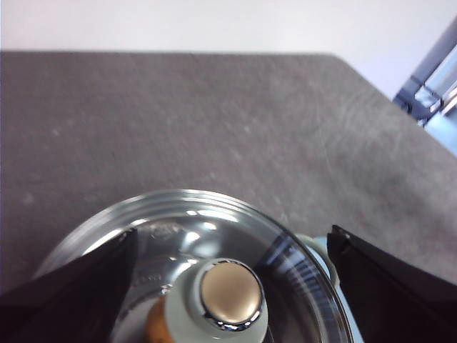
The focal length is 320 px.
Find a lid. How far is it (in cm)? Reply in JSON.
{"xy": [193, 236], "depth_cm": 33.4}
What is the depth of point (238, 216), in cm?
33.1
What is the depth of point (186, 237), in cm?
33.2
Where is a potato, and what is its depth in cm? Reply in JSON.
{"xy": [155, 324], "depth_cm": 28.3}
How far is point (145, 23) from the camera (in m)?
0.668
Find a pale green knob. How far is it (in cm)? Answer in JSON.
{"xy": [228, 296], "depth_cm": 20.4}
